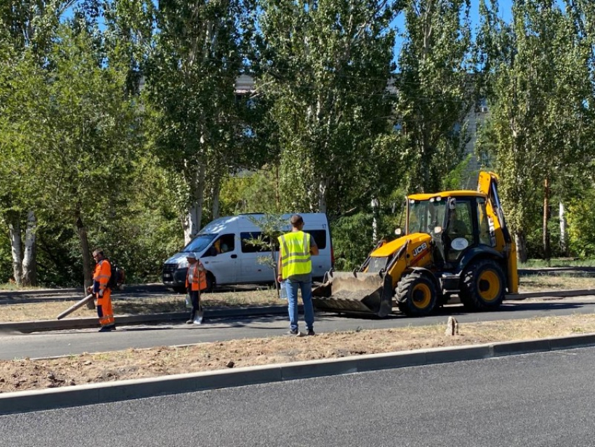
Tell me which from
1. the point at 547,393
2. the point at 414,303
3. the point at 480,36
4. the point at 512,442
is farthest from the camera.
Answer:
the point at 480,36

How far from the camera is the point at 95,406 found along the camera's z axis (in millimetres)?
6613

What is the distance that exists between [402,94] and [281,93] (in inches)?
180

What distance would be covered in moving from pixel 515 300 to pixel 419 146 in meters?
11.6

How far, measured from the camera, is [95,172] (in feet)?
49.8

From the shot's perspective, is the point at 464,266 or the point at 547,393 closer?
the point at 547,393

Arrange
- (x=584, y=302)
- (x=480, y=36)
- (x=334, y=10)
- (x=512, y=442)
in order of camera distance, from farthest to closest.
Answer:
1. (x=480, y=36)
2. (x=334, y=10)
3. (x=584, y=302)
4. (x=512, y=442)

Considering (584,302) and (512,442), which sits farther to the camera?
(584,302)

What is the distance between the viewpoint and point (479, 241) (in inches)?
630

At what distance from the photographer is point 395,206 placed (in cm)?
2869

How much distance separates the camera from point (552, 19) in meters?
33.7

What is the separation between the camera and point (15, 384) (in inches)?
272

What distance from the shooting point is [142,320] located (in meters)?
15.0

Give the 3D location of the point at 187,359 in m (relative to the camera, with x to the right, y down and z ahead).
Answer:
(-1.23, 1.51, 8.22)

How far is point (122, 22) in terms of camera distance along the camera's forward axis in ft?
76.3

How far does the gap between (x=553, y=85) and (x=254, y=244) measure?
19.5 meters

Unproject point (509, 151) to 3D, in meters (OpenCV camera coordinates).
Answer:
(9.77, -3.30, 33.91)

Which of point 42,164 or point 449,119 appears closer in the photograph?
point 42,164

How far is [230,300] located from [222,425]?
38.8 ft

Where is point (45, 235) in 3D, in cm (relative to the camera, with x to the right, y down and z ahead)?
(-951, 46, 2788)

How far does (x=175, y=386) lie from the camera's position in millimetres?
7074

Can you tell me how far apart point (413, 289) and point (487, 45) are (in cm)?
1901

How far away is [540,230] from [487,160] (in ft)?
18.3
